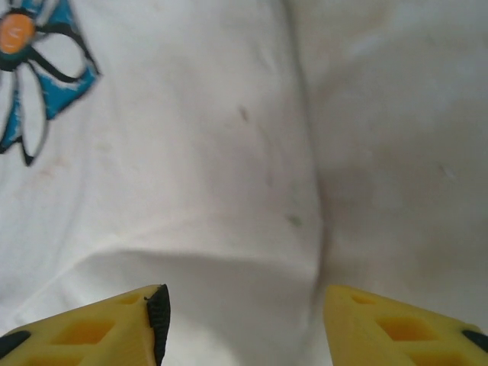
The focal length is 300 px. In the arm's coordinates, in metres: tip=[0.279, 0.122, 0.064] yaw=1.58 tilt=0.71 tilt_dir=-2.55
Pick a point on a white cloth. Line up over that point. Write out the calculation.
White cloth: at (171, 177)
Spot straight below the gripper: (293, 273)
Gap right in the picture ~ -0.071 m
Gap up in the picture ~ 0.051 m
Picture right, in the arm's axes = (cos(yaw), sin(yaw)) = (cos(1.58), sin(1.58)) = (-0.009, 1.000)
Picture up, in the arm's axes = (-sin(yaw), cos(yaw)) = (-1.000, -0.009)
Move = gap right * picture right + gap up * picture up = -0.071 * (-0.009, 1.000) + 0.051 * (-1.000, -0.009) = (-0.050, -0.071) m
Target = tip + move = (0.279, 0.122) + (-0.050, -0.071) = (0.229, 0.051) m
Length of the move = sqrt((-0.050)**2 + (-0.071)**2) = 0.087 m
Already lined up (within 0.02 m)? 0.087 >= 0.02, so no
